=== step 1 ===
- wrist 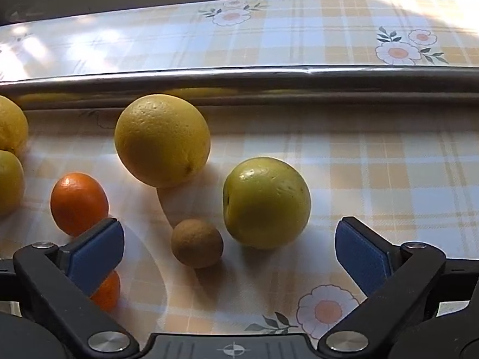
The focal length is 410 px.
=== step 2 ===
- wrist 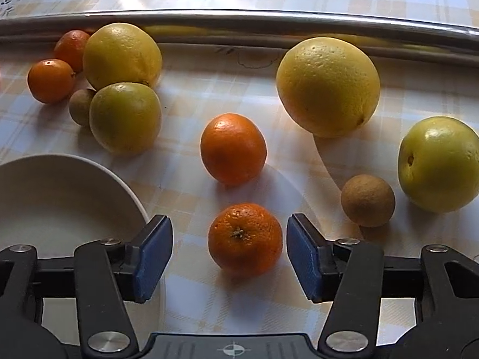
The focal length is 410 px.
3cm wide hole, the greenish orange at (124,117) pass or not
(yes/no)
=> No
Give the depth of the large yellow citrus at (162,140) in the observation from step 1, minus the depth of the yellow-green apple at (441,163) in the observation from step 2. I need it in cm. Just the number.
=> 5.8
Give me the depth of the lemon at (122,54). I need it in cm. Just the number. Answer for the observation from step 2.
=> 26.4
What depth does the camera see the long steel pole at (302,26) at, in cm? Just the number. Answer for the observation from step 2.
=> 27.3
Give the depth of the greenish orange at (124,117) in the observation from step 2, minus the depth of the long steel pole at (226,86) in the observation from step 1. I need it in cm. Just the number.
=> -5.0
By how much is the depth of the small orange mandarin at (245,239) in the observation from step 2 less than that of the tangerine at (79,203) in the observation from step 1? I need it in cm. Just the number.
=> 4.6
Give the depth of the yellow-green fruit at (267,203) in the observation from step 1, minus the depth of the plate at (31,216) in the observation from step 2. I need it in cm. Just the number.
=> -5.4
